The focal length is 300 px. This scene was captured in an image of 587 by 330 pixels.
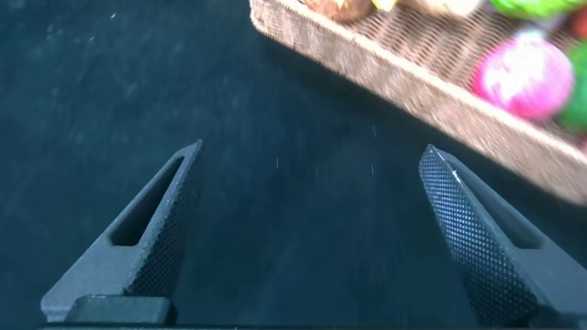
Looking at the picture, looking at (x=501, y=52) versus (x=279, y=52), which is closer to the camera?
(x=501, y=52)

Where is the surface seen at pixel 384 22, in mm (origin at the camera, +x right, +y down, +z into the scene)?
(101, -158, 322)

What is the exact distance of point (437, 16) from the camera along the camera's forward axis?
0.969 feet

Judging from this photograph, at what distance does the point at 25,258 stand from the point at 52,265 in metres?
0.031

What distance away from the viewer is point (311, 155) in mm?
304

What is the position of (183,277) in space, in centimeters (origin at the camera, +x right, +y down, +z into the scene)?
(-10.4, 10.6, 28.8)

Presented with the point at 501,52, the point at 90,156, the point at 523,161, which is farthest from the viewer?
the point at 90,156

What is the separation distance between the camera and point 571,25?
0.885ft

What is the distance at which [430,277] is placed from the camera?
275 millimetres

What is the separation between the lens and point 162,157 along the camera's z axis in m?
0.312

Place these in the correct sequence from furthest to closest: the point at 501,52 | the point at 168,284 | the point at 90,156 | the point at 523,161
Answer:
1. the point at 90,156
2. the point at 523,161
3. the point at 501,52
4. the point at 168,284

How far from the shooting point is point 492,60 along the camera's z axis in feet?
0.808

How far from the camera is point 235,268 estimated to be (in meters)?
0.286

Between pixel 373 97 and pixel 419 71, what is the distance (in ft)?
0.237

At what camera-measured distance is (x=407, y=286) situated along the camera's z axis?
0.275 m

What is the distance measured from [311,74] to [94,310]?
0.297 metres

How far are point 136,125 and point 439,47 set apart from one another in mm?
335

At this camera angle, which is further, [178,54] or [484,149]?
[178,54]

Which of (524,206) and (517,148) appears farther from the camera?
(524,206)

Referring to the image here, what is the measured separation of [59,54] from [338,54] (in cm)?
32.2

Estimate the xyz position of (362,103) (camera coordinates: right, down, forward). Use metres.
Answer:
(0.075, -0.068, 0.313)

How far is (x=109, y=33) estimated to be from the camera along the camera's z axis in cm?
34.4

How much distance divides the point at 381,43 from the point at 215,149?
210 millimetres
